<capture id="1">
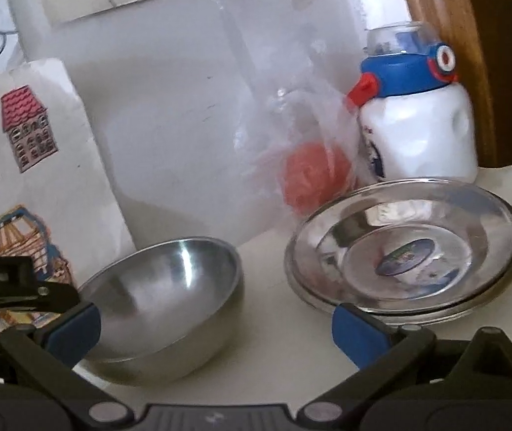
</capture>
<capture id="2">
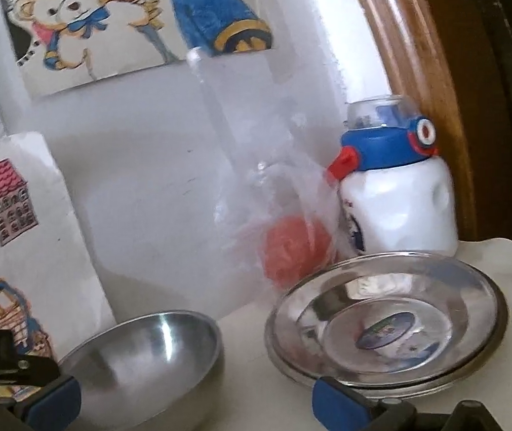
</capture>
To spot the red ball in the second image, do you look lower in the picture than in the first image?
yes

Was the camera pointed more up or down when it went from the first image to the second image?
up

